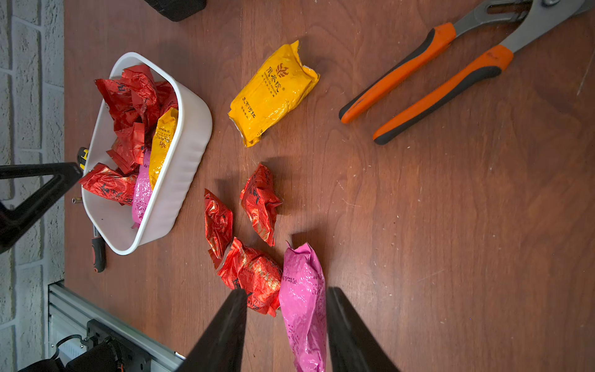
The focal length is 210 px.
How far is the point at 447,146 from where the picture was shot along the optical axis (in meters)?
0.185

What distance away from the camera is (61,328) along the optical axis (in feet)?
1.687

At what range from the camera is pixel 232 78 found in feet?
0.931

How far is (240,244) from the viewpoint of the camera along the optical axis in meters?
0.241

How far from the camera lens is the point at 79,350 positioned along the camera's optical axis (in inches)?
18.53

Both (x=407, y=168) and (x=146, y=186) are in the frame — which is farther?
(x=146, y=186)

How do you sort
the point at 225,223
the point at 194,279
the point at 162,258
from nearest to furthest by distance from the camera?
the point at 225,223
the point at 194,279
the point at 162,258

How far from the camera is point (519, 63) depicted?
164 millimetres

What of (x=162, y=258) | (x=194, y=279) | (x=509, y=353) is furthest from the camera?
(x=162, y=258)

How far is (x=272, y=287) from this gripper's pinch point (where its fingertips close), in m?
0.152

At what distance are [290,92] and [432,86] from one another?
131mm

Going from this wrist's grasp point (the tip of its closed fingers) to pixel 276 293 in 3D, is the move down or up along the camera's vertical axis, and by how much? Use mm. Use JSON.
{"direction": "down", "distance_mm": 66}

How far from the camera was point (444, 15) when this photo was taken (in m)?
0.184

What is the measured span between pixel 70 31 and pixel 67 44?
0.029 m

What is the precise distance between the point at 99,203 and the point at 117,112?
0.478 feet

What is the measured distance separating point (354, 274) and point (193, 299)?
0.253 meters

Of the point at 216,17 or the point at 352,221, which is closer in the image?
the point at 352,221

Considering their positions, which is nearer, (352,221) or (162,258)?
(352,221)

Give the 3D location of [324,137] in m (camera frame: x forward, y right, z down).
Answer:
(0.232, 0.040, -0.048)

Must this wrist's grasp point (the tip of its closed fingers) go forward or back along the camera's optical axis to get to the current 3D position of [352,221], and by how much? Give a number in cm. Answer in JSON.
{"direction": "forward", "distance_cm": 12.6}

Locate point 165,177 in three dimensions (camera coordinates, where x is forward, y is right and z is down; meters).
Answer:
(0.260, -0.153, -0.007)

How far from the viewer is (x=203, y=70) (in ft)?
1.002

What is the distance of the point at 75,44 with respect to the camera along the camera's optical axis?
469 millimetres

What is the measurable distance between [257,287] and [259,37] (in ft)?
0.939

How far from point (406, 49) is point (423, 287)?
0.210 metres

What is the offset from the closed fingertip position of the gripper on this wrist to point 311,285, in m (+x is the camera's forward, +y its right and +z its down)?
(0.100, 0.021, 0.038)

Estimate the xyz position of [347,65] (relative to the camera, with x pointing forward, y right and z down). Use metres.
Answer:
(0.220, 0.063, -0.115)
